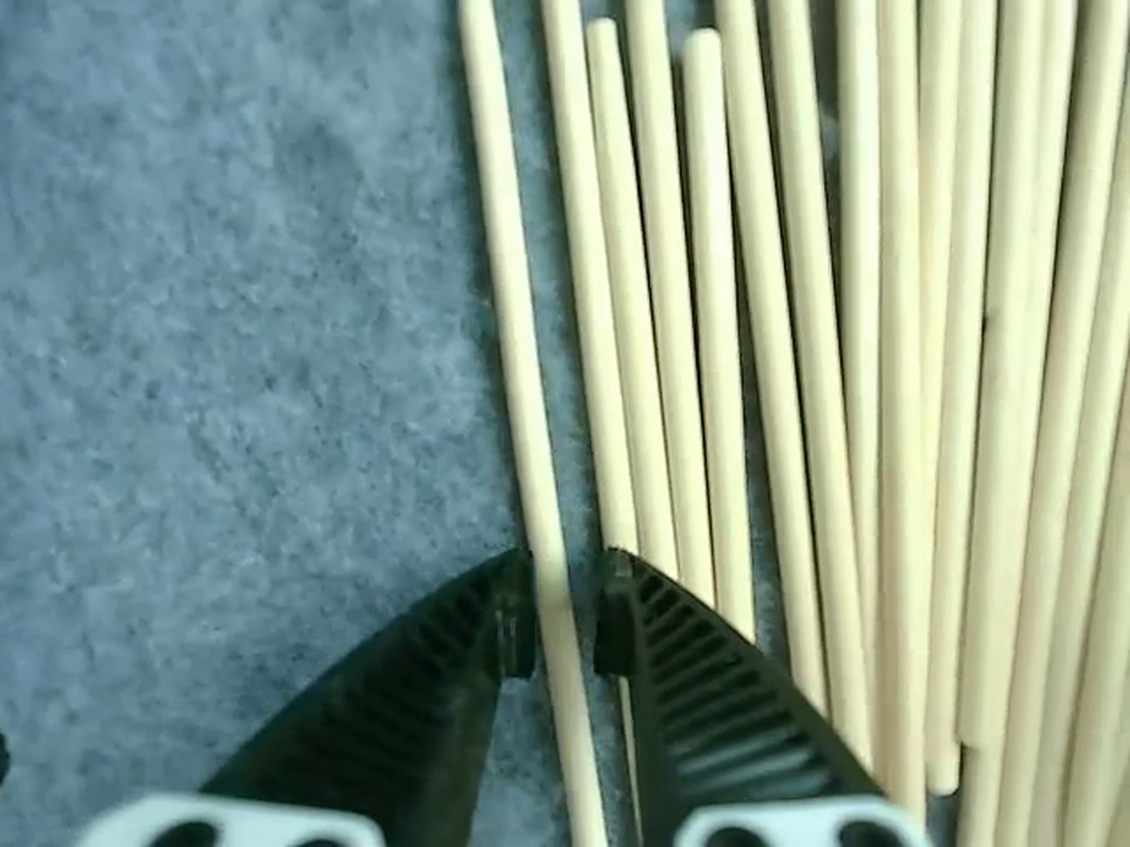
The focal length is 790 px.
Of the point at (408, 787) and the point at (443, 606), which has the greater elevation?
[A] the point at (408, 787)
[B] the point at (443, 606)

A

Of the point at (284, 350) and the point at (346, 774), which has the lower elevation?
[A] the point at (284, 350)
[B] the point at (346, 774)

A

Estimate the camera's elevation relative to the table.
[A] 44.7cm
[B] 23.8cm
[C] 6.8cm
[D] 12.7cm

D

